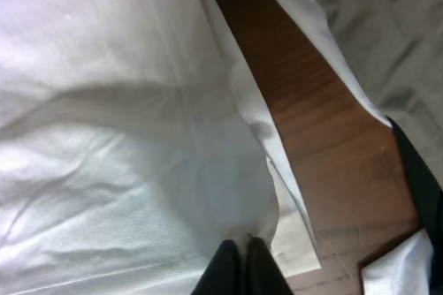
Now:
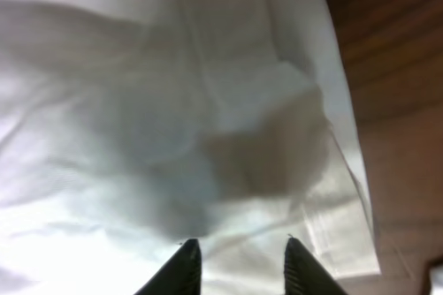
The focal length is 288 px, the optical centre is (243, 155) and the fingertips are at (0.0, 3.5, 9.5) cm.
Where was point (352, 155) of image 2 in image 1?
[290, 181]
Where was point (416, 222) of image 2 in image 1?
[342, 228]
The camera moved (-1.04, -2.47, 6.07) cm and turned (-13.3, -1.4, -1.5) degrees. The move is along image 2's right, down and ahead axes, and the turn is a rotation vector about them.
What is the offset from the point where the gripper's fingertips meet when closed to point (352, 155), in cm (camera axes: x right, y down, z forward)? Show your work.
Same point in image 1: (290, 181)
Lens distortion: small
With the camera's turn undone = (290, 181) rotated by (13.3, 1.4, 1.5) degrees = (298, 115)
Shift in x = 298 - 352 = -54 px
Pixels from centre = 298 - 243 = 55 px
Depth = (focal length · move right - pixels from centre · move ahead) / shift = (288 · (-1.04) - 55 · 6.07) / (-54) = (-299.52 - 333.85) / (-54) = -633.37 / (-54) = 11.7 cm
Right of the camera = (x - centre x) · depth / focal length = (352 - 243) · 11.7 / 288 = 4.4 cm
Down from the camera = (y - centre y) · depth / focal length = (155 - 155) · 11.7 / 288 = 0.0 cm
Offset = (right, down, depth) - fingertips = (4.4, 0.0, 11.7) - (0.0, 3.5, 9.5) = (4.4, -3.5, 2.2) cm
Would closing now pinch that exact spot? no
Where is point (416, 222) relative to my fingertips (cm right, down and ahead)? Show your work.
Same point in image 1: (342, 228)
Lens distortion: small
With the camera's turn undone = (342, 228) rotated by (13.3, 1.4, 1.5) degrees = (346, 163)
Shift in x = 346 - 416 = -70 px
Pixels from centre = 346 - 243 = 103 px
Depth = (focal length · move right - pixels from centre · move ahead) / shift = (288 · (-1.04) - 103 · 6.07) / (-70) = (-299.52 - 625.21) / (-70) = -924.73 / (-70) = 13.2 cm
Right of the camera = (x - centre x) · depth / focal length = (416 - 243) · 13.2 / 288 = 7.9 cm
Down from the camera = (y - centre y) · depth / focal length = (222 - 155) · 13.2 / 288 = 3.1 cm
Offset = (right, down, depth) - fingertips = (7.9, 3.1, 13.2) - (0.0, 3.5, 9.5) = (7.9, -0.4, 3.7) cm
Would closing now pinch that exact spot? no
